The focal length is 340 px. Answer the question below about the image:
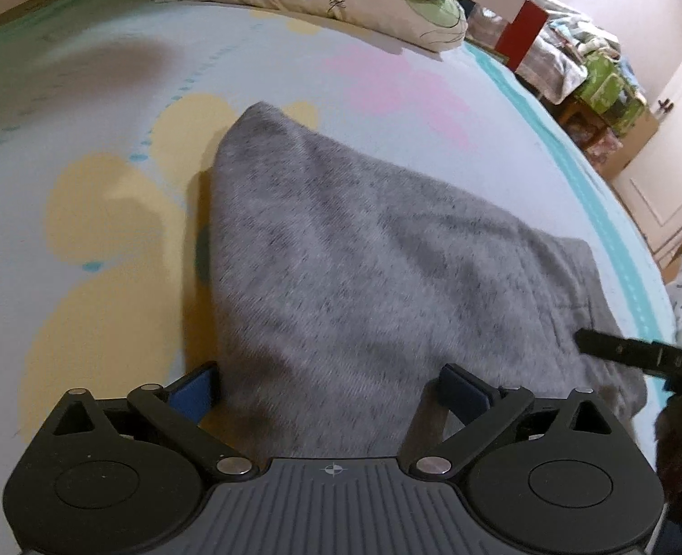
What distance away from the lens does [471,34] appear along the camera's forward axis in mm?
982

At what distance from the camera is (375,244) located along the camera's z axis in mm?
153

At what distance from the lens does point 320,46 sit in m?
0.40

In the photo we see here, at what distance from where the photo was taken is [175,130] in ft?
0.67

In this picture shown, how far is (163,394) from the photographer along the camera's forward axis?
89mm

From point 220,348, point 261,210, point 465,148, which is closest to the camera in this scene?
point 220,348

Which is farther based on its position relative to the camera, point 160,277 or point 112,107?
point 112,107

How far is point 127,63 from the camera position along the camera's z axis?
0.25 m

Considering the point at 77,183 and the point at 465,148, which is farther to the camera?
the point at 465,148

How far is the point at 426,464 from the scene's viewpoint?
0.06 meters

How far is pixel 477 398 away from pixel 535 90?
1.82 m

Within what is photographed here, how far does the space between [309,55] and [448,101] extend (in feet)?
0.65

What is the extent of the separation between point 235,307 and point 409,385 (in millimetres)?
73

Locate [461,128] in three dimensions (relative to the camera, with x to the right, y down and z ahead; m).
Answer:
(0.147, -0.183, 0.370)

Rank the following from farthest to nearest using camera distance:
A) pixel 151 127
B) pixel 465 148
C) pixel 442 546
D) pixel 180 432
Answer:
1. pixel 465 148
2. pixel 151 127
3. pixel 180 432
4. pixel 442 546

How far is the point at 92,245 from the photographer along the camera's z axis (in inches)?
5.37

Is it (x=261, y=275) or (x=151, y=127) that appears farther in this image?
(x=151, y=127)

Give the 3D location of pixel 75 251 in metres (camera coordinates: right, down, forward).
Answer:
(-0.131, -0.015, 0.131)

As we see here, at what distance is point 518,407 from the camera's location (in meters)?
0.08

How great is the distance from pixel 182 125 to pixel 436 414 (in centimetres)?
23.9

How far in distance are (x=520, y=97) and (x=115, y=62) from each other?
2.747 ft

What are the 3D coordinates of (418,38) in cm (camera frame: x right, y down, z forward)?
(16.3, -49.8, 57.0)

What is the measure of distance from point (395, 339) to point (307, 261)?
0.153 feet
